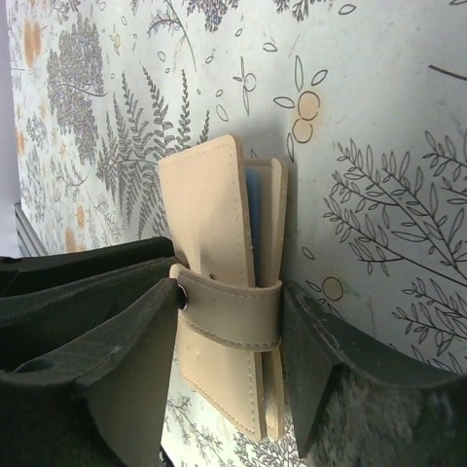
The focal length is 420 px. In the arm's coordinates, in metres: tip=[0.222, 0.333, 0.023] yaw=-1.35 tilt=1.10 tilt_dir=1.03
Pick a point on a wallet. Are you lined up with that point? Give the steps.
Wallet: pixel (228, 340)
Where the gripper would land if lowered vertically: (228, 289)
Error right in the picture ~ 0.005 m
Error up in the picture ~ -0.017 m
Picture right, in the arm's axes = (cos(yaw), sin(yaw)) = (cos(-1.35), sin(-1.35)) = (0.219, -0.976)
Picture up, in the arm's axes = (-sin(yaw), cos(yaw)) = (0.976, 0.219)
Move = error right * picture right + error up * picture up = 0.005 * (0.219, -0.976) + (-0.017) * (0.976, 0.219) = (-0.015, -0.009) m
Goal = tip + move = (0.222, 0.333) + (-0.015, -0.009) = (0.207, 0.324) m
Distance to move = sqrt((-0.015)**2 + (-0.009)**2) = 0.017 m
Lined up (within 0.02 m)? 0.017 < 0.02, so yes
